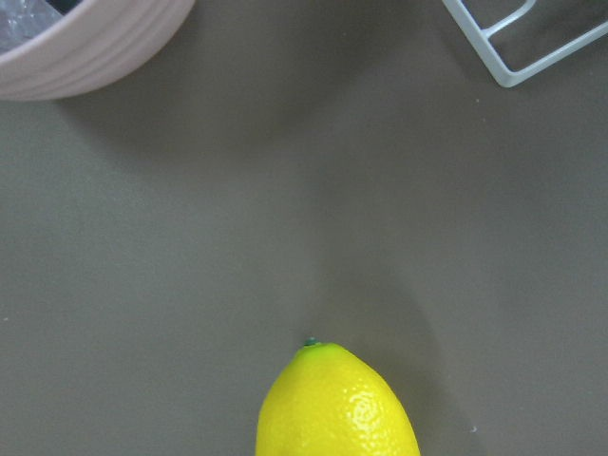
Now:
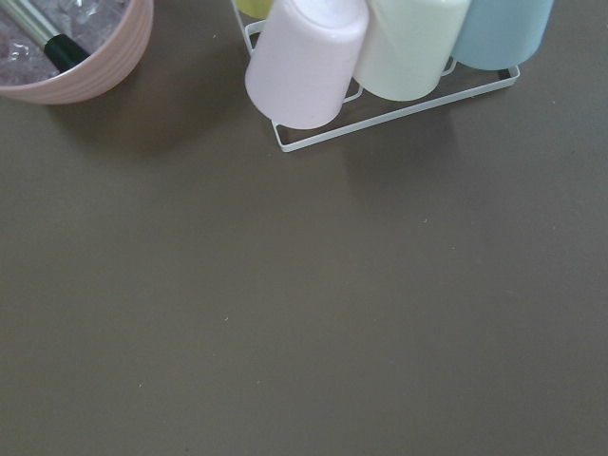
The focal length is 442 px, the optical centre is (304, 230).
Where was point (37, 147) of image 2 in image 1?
[61, 175]
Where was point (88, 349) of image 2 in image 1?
out of view
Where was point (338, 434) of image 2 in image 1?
out of view
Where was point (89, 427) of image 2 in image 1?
out of view
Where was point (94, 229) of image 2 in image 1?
[188, 296]
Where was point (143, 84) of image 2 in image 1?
[212, 26]
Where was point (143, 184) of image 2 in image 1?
[255, 202]
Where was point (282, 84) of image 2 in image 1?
out of view
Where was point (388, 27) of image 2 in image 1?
out of view
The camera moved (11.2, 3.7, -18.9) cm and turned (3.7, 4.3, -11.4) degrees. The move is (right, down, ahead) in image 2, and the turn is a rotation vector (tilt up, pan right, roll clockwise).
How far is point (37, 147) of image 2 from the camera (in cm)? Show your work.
Match in image 1: (61, 175)
Lens distortion: small
Without the rotation = (61, 175) rotated by (-3.7, -4.3, 11.4) degrees = (32, 150)
Shift in x = 32 − 37 = -5 px, too small to triangulate
Depth ≈ 44.1 cm
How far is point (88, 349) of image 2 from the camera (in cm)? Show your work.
Match in image 1: out of view, so can't triangulate
Depth ≈ 40.0 cm
